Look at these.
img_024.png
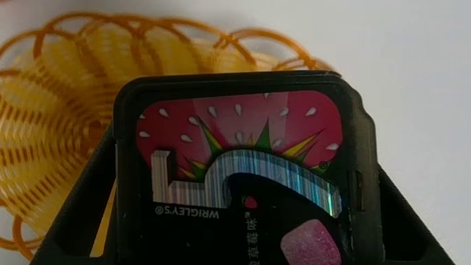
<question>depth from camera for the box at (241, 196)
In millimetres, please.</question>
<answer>87</answer>
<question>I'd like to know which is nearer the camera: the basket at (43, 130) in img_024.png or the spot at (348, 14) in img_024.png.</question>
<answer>basket at (43, 130) in img_024.png</answer>
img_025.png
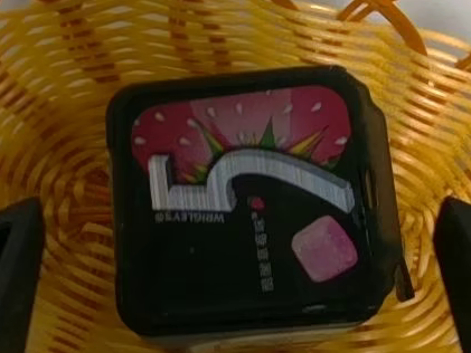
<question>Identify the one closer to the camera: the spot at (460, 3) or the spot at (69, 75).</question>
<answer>spot at (69, 75)</answer>
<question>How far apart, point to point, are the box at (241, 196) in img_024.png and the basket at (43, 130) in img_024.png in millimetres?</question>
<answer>157</answer>
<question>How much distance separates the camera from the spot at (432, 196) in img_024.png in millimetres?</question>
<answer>264</answer>
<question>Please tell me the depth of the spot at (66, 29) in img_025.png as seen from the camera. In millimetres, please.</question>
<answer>177</answer>
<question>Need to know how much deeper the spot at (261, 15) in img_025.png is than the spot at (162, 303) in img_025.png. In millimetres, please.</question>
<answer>61</answer>
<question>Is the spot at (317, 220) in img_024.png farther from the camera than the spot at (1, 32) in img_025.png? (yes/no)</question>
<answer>no</answer>
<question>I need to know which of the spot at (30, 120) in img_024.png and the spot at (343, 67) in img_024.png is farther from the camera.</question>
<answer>spot at (343, 67) in img_024.png</answer>
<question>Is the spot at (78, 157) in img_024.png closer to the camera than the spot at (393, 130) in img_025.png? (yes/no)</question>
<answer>no</answer>
